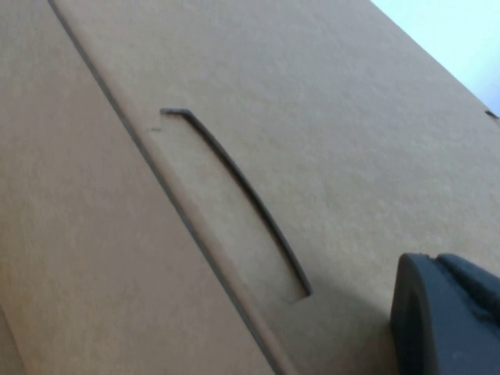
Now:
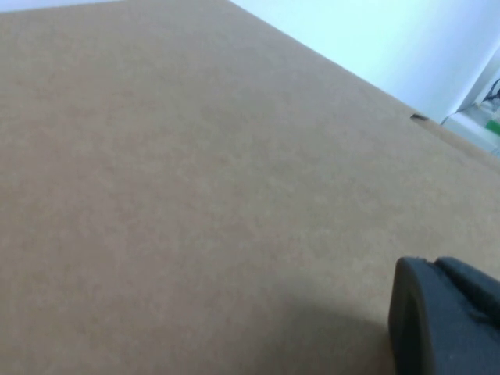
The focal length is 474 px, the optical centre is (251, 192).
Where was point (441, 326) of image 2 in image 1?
on the gripper
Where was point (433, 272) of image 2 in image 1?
on the gripper
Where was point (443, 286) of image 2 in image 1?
on the gripper
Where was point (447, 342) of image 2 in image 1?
on the gripper
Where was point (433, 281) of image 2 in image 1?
on the gripper
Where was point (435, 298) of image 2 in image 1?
on the gripper
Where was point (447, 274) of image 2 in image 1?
on the gripper
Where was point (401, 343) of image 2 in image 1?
on the gripper
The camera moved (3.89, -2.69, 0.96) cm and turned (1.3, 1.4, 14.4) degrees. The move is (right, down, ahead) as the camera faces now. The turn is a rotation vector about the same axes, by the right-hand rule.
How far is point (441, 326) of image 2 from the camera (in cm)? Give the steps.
In image 1: it moves with the camera, so can't triangulate
Depth by eye ~ 8.4 cm
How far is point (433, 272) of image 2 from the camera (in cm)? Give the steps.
In image 1: it moves with the camera, so can't triangulate
Depth by eye ~ 10.6 cm
